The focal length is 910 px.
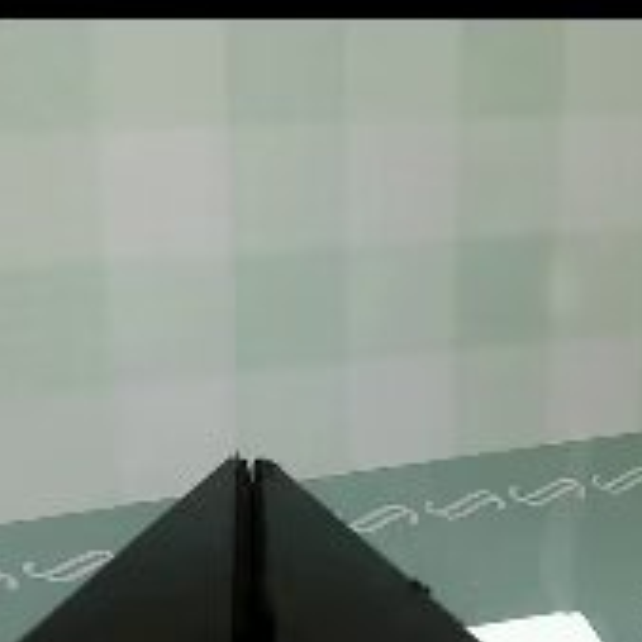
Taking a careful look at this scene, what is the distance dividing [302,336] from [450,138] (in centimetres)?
8.1

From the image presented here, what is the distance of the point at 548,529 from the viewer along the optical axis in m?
0.352

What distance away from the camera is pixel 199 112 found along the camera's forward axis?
0.275 metres

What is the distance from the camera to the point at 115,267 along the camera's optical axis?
0.276m

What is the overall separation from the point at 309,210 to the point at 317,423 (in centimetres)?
7.2

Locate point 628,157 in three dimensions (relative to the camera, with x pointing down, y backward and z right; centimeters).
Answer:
(-5.7, -33.0, 10.8)

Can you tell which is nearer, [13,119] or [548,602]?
[13,119]

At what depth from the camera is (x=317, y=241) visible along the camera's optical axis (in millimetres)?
297

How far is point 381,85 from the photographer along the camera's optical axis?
0.962 feet

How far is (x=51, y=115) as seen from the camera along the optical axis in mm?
261

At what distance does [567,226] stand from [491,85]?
0.190 feet

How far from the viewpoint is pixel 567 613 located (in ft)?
1.185

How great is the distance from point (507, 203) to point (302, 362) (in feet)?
0.293

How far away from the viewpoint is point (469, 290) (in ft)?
1.049

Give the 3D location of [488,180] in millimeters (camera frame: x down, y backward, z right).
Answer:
(-47, -313, 56)

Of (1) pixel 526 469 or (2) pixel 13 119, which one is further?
(1) pixel 526 469

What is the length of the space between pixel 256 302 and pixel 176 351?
0.030 meters

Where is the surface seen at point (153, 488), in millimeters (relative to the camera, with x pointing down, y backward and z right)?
(55, -294, -55)

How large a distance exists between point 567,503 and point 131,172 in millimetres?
206

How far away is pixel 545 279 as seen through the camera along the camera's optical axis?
1.080ft
